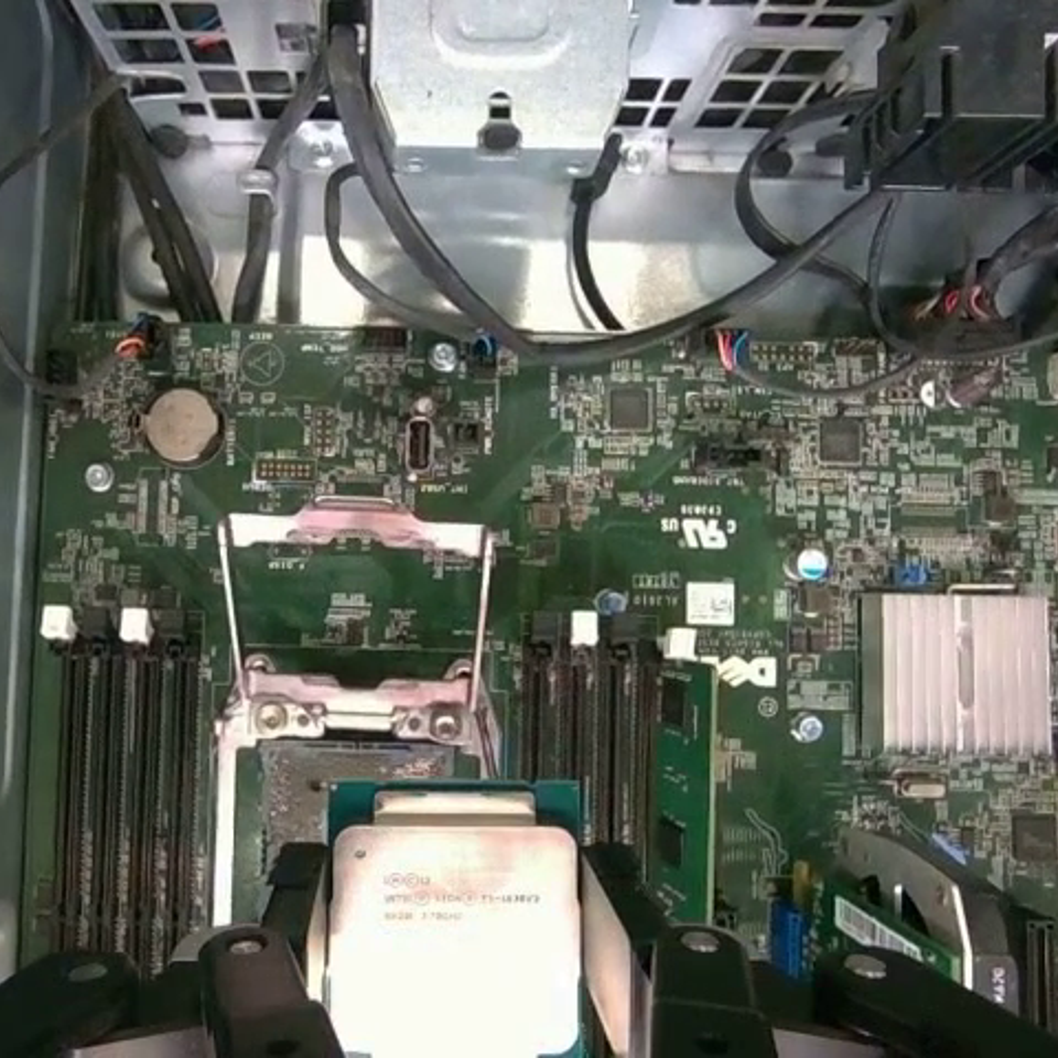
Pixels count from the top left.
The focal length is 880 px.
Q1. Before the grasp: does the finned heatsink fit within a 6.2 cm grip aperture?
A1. yes

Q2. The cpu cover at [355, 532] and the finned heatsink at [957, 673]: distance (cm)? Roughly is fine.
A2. 16

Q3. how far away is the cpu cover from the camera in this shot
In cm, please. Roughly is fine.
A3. 24

